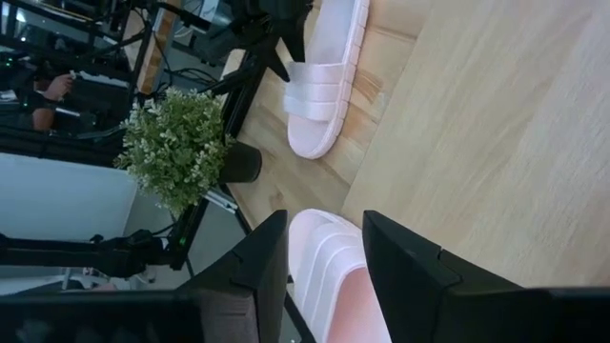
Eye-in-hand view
<question>Is the plant seen at x=176, y=143 in the direction the gripper goes when it moves left in the camera image?</question>
<answer>yes</answer>
<question>After rotating the frame by 180°, which direction from the plant seen at x=176, y=143, right or left, would you look to find the pale pink slide seen at x=318, y=87?</question>
<answer>left</answer>
<question>With y pointing up, when moving the mouse from the pale pink slide seen at x=318, y=87 to the plant seen at x=176, y=143, is the vertical offset positive or negative?</question>
<answer>negative</answer>
